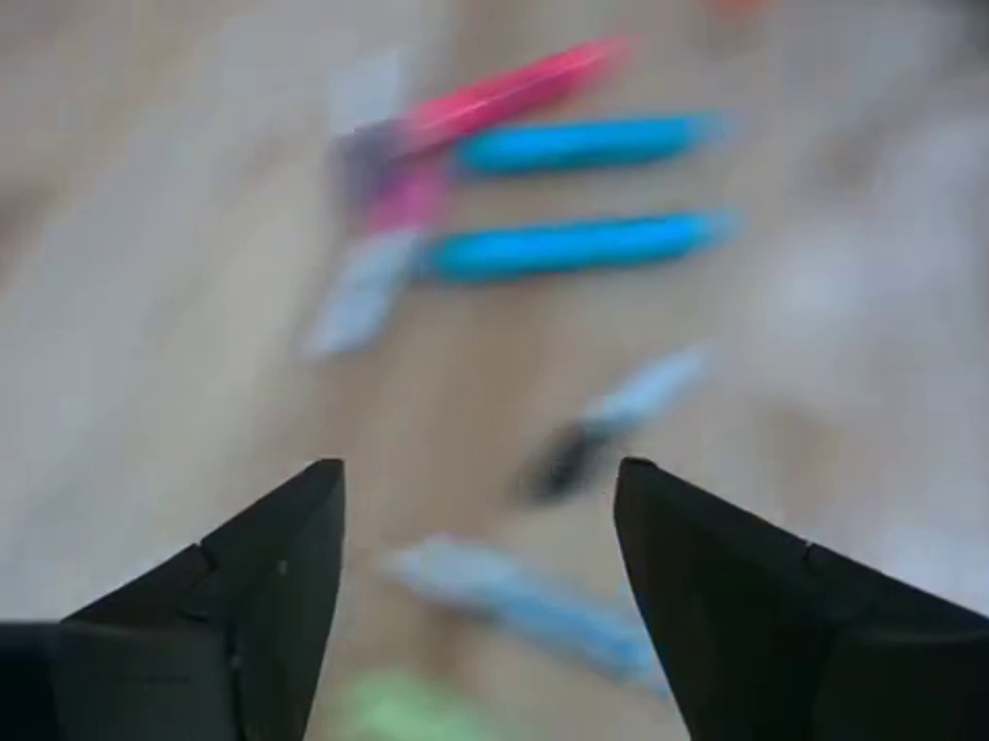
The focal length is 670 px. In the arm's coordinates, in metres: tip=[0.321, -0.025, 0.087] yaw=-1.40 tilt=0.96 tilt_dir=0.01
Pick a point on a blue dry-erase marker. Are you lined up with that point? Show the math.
Blue dry-erase marker: pixel (495, 254)
Going straight down, the gripper lands at: (390, 628)
Error right in the picture ≈ 0.031 m
Error up in the picture ≈ 0.127 m
Picture right, in the arm's axes = (cos(yaw), sin(yaw)) = (cos(-1.40), sin(-1.40)) = (0.170, -0.985)
Picture up, in the arm's axes = (-sin(yaw), cos(yaw)) = (0.985, 0.170)
Move = error right * picture right + error up * picture up = 0.031 * (0.170, -0.985) + 0.127 * (0.985, 0.170) = (0.130, -0.009) m
Target = tip + move = (0.321, -0.025) + (0.130, -0.009) = (0.451, -0.034) m
Distance to move = sqrt(0.130^2 + (-0.009)^2) = 0.130 m
Lined up (within 0.02 m)? 0.130 >= 0.02, so no
